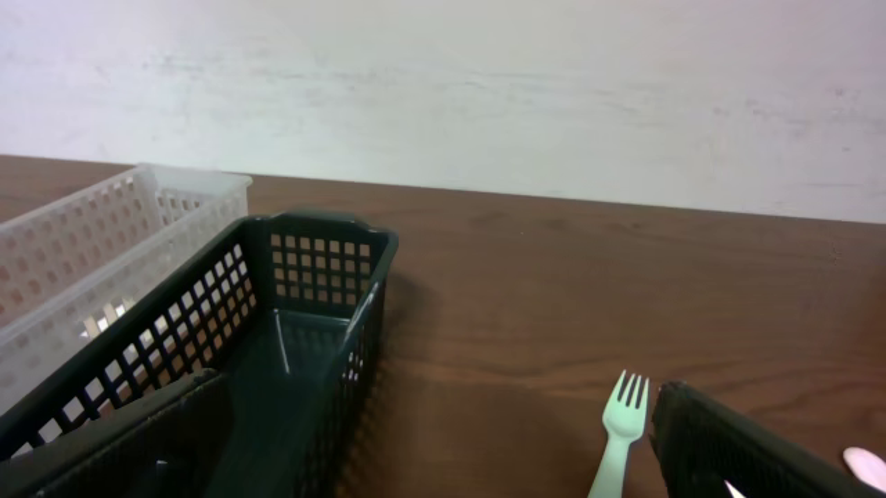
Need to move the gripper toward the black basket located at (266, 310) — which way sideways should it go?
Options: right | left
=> left
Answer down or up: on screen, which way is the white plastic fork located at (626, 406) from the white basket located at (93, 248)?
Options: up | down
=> down
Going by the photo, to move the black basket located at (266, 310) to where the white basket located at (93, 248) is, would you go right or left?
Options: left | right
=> left
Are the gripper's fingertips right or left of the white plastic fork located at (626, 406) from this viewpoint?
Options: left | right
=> left
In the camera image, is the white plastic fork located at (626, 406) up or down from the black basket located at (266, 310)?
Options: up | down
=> down
